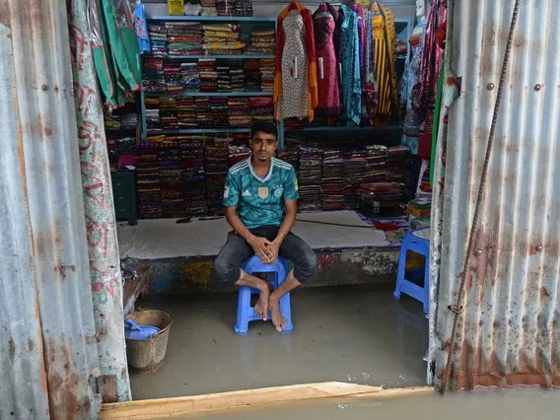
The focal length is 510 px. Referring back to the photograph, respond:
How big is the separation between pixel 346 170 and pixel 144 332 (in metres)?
3.45

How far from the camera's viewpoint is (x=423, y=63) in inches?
183

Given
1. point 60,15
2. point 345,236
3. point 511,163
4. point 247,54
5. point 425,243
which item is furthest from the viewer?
point 247,54

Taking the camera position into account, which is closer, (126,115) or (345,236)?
(345,236)

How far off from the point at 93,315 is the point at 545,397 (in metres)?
2.19

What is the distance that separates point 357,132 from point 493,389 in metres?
4.00

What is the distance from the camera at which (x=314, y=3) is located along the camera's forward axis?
550 centimetres

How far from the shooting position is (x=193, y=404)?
241cm

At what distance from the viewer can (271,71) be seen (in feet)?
18.4

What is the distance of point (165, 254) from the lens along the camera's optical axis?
3937 millimetres

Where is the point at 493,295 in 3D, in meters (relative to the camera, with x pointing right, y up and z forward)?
(1.04, -0.41, 2.48)

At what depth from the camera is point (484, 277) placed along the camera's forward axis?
246 centimetres

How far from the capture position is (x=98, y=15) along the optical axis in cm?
216

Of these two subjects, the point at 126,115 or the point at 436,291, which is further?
the point at 126,115

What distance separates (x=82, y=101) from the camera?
2133 mm

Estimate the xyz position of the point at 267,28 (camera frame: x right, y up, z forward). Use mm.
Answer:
(-136, 2003, 5577)

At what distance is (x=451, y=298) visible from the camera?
2.47 meters

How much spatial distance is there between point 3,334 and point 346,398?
161 centimetres

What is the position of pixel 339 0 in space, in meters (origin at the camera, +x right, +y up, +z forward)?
(0.62, 2.17, 5.26)

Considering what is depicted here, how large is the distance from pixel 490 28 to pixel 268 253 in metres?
1.77

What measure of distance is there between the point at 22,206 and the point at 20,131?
1.00 feet

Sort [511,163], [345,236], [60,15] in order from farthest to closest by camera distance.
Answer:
[345,236]
[511,163]
[60,15]

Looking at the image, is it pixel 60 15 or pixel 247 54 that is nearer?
pixel 60 15
